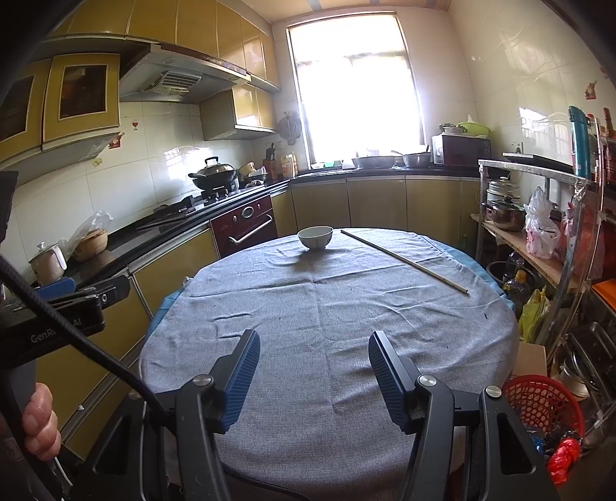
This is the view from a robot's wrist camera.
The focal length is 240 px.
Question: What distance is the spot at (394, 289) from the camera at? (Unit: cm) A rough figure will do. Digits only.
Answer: 50

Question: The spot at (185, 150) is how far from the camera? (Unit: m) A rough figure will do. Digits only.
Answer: 1.33

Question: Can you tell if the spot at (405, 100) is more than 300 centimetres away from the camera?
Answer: no

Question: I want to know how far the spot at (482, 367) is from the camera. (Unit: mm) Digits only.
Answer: 261

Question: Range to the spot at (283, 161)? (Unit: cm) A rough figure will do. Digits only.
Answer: 204

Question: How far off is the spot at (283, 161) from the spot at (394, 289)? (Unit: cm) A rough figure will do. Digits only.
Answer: 193

